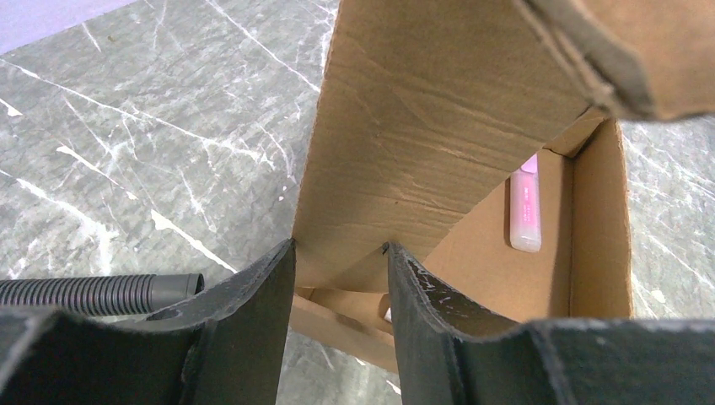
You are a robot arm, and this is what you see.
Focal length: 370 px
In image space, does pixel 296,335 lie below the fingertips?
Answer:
Yes.
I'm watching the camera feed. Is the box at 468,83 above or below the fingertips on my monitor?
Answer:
In the picture, the box at 468,83 is above the fingertips.
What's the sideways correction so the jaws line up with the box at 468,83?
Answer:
In the left-right direction, the box at 468,83 is displaced from the claw by 3.2 cm to the right.
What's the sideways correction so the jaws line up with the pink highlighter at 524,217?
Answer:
In the left-right direction, the pink highlighter at 524,217 is displaced from the claw by 14.0 cm to the right.
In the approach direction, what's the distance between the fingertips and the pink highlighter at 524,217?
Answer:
In the pointing direction, the distance still to close between the jaws and the pink highlighter at 524,217 is 9.7 cm.
